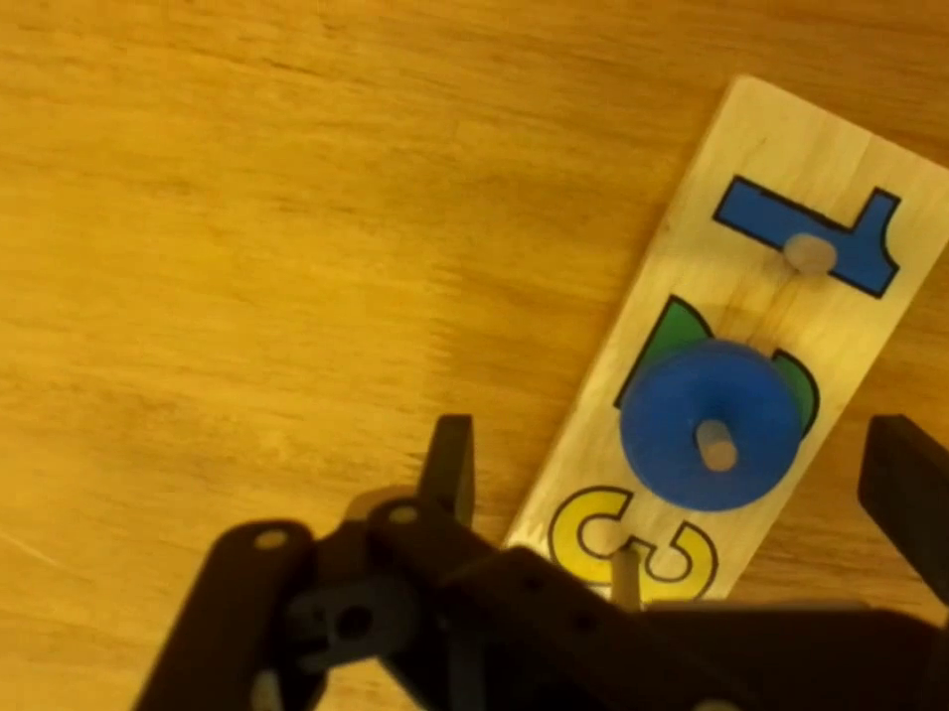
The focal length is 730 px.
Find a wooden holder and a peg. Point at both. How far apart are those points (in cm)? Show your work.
Wooden holder: pixel (820, 143), depth: about 15.0 cm
Peg: pixel (715, 447), depth: about 14.9 cm
Gap across the image: about 6.6 cm
Depth gap = 15.0 - 14.9 = 0.1 cm
Total distance = sqrt(gap across the image^2 + depth gap^2) = sqrt(6.6^2 + 0.1^2) = 6.6 cm
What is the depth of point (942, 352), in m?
0.166
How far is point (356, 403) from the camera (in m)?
0.182
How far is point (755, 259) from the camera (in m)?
0.160
